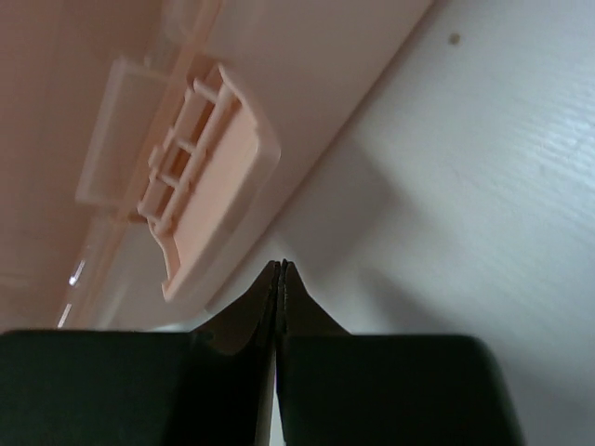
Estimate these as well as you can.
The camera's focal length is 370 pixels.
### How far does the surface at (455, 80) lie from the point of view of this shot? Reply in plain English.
170 mm.

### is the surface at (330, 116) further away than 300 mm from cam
no

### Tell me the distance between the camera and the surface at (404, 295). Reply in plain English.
I'd estimate 183 mm.

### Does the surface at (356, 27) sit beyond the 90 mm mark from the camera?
yes

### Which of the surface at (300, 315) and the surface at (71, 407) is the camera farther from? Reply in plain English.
The surface at (300, 315).

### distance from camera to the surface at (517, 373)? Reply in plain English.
Somewhere near 143 mm.

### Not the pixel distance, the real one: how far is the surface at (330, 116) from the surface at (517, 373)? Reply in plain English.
Approximately 150 mm.

